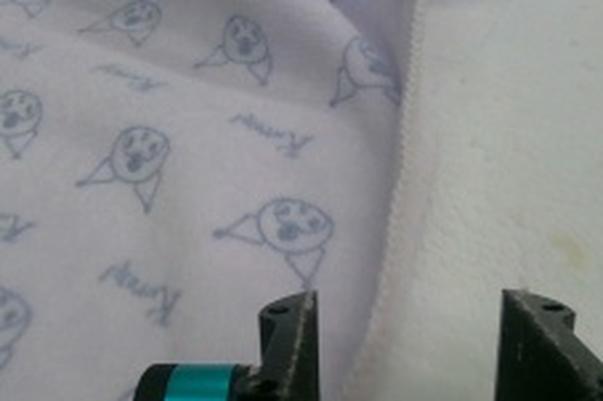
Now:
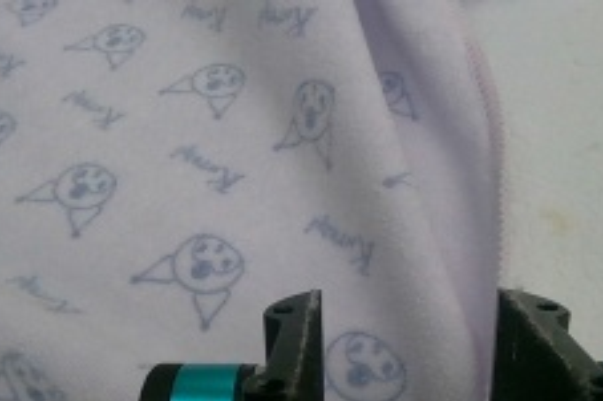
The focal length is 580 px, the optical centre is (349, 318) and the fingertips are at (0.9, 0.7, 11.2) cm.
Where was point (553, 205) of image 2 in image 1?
[566, 231]
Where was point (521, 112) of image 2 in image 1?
[526, 124]
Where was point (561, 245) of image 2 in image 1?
[577, 278]
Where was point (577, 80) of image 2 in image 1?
[587, 86]
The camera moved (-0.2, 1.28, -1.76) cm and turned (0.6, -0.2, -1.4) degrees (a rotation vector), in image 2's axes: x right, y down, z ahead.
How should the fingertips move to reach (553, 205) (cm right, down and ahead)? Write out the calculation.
Match in image 1: (566, 231)
Lens distortion: small
Without the rotation = (566, 231) rotated by (-0.6, 0.2, 1.4) degrees = (570, 242)
Shift in y = 242 - 205 = 37 px
Pixels from centre = 242 - 318 = -76 px
Depth = (focal length × move down - pixels from centre × move ahead) / shift = (580 × 1.28 - (-76) × (-1.76)) / 37 = (742.4 - 133.76) / 37 = 608.64 / 37 = 16.4 cm
Right of the camera = (x - centre x) × depth / focal length = (553 - 349) × 16.4 / 580 = 5.8 cm
Down from the camera = (y - centre y) × depth / focal length = (205 - 318) × 16.4 / 580 = -3.2 cm
From the fingertips = (right, down, depth) - fingertips = (5.8, -3.2, 16.4) - (0.9, 0.7, 11.2) = (4.9, -3.9, 5.2) cm
Would the fingertips close on that exact spot? no
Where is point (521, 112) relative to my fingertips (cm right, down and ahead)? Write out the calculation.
Match in image 1: (526, 124)
Lens distortion: small
Without the rotation = (526, 124) rotated by (-0.6, 0.2, 1.4) degrees = (532, 135)
Shift in y = 135 - 112 = 23 px
Pixels from centre = 135 - 318 = -183 px
Depth = (focal length × move down - pixels from centre × move ahead) / shift = (580 × 1.28 - (-183) × (-1.76)) / 23 = (742.4 - 322.08) / 23 = 420.32 / 23 = 18.3 cm
Right of the camera = (x - centre x) × depth / focal length = (521 - 349) × 18.3 / 580 = 5.4 cm
Down from the camera = (y - centre y) × depth / focal length = (112 - 318) × 18.3 / 580 = -6.5 cm
From the fingertips = (right, down, depth) - fingertips = (5.4, -6.5, 18.3) - (0.9, 0.7, 11.2) = (4.5, -7.2, 7.1) cm
Would the fingertips close on that exact spot? no
